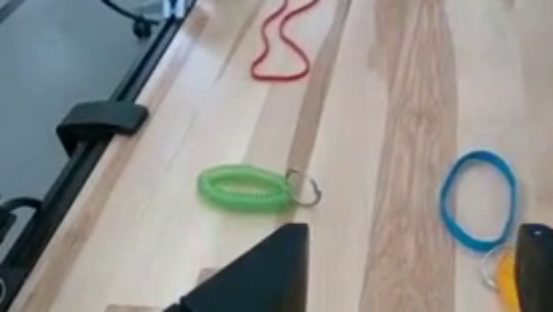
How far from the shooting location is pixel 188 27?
22.13 inches

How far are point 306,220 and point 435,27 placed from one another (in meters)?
0.215

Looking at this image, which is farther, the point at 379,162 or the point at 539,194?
the point at 379,162

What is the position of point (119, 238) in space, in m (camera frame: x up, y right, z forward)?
(-0.047, -0.088, 0.387)

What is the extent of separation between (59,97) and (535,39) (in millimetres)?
1863

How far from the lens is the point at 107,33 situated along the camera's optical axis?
93.97 inches

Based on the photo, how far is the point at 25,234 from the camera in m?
0.401

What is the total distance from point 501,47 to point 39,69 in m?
2.051

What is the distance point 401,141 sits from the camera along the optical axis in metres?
0.405

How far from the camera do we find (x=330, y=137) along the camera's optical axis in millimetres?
419

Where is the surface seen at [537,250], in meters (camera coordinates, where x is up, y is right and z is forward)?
(-0.014, 0.038, 0.091)

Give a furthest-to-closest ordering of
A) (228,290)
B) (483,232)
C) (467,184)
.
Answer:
(467,184) → (483,232) → (228,290)

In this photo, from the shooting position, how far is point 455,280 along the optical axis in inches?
12.57

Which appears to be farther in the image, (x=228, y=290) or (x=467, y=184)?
(x=467, y=184)

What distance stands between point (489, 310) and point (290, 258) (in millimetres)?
241

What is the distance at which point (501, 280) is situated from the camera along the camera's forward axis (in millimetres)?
312

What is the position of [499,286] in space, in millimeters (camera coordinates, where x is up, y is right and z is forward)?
(-64, 109, 309)

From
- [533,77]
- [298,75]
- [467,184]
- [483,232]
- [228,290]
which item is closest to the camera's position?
[228,290]

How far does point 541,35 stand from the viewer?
463mm

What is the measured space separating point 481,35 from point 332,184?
18.4 centimetres

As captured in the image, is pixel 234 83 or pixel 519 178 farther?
pixel 234 83

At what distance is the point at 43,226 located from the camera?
405mm

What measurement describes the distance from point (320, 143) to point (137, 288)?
14.1cm
